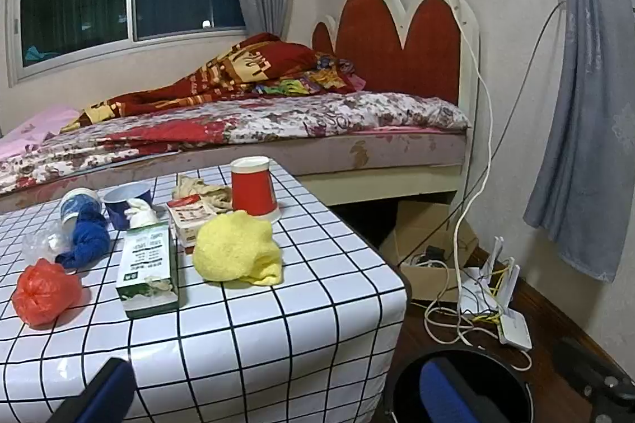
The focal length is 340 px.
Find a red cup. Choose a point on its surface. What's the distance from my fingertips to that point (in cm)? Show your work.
Where the fingertips would meet: pixel (274, 350), depth ≈ 13.1 cm
Red cup: pixel (251, 181), depth ≈ 42.5 cm
Forward = object depth − fingertip depth = 42.5 − 13.1 = 29.4 cm
Right of the fingertips ≈ -2.9 cm
Down from the fingertips ≈ -13.5 cm
Straight-line distance = √(forward² + right² + down²) = √(29.4² + (-2.9)² + (-13.5)²) = 32.5 cm
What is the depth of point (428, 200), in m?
1.12
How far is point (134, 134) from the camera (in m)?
0.74
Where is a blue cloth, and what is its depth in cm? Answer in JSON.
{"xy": [89, 239], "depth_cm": 39.6}
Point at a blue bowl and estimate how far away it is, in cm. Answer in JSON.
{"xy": [117, 209], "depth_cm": 46.2}
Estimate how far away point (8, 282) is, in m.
0.37
